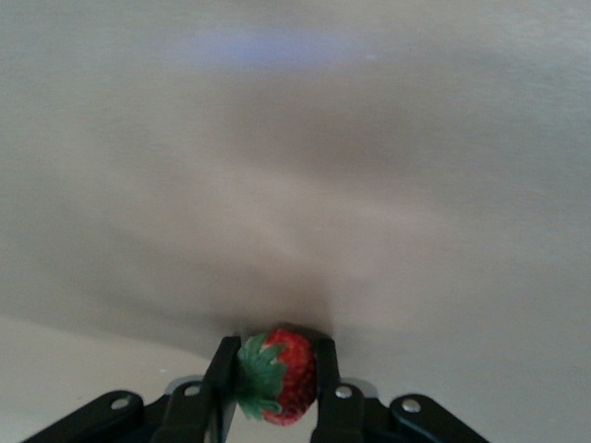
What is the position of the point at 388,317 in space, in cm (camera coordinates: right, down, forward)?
(3.5, 3.6, 14.7)

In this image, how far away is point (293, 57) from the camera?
109 mm

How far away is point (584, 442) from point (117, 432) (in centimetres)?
18.8

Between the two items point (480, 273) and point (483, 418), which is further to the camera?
point (483, 418)

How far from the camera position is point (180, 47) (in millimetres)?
111

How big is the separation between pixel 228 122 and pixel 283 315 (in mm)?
75

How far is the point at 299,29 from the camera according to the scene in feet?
0.347

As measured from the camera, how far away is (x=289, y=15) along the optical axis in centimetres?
10.4

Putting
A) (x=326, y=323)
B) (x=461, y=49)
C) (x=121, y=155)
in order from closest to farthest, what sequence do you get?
(x=461, y=49) → (x=121, y=155) → (x=326, y=323)

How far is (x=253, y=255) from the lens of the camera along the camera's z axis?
0.460 ft

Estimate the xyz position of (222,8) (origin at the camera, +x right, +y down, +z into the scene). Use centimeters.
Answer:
(-2.0, -5.8, 10.5)

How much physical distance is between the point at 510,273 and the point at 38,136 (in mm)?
164

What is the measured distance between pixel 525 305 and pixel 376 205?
0.068 meters

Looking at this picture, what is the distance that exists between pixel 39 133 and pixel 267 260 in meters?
0.085

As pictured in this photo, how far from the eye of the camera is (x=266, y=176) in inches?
4.97

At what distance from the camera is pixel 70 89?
4.71 inches

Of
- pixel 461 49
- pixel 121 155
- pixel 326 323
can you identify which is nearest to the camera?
pixel 461 49

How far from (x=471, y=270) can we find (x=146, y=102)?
0.393 ft

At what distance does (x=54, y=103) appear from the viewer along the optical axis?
122mm

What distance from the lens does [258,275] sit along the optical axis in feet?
0.473

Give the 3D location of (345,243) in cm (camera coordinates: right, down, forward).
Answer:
(1.7, 0.7, 13.4)

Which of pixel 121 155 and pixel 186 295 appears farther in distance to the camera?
pixel 186 295

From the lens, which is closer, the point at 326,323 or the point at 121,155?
the point at 121,155
